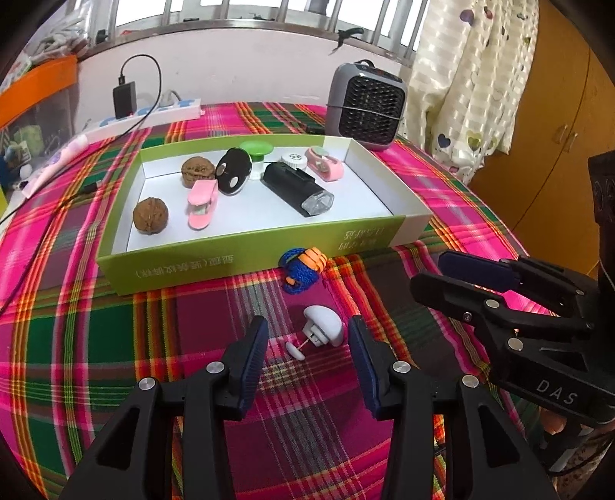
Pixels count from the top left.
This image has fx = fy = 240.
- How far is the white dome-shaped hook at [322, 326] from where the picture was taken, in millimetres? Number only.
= 113
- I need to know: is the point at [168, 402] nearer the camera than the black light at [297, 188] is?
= Yes.
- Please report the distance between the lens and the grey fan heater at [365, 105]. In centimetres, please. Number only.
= 27.1
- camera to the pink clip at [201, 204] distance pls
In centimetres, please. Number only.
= 14.7
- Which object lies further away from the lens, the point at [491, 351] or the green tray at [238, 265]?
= green tray at [238, 265]
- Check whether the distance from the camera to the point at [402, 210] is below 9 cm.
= No.
